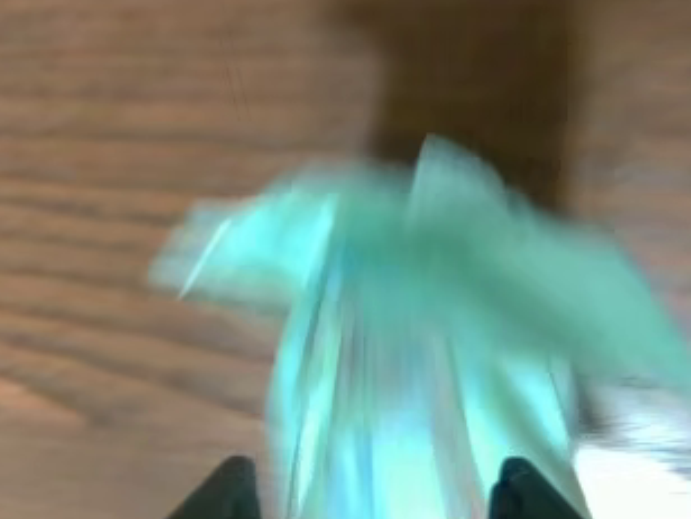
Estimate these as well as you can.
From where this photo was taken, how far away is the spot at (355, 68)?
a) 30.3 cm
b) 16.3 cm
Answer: b
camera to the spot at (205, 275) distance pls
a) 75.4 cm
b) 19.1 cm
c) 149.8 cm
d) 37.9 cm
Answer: b
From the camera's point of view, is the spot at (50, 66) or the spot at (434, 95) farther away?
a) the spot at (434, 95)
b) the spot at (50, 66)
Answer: b
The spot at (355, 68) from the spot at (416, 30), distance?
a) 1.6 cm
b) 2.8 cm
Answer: a
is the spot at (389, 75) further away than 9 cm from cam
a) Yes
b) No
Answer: a
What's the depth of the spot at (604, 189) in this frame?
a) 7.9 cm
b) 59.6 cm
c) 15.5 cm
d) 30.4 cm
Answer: c
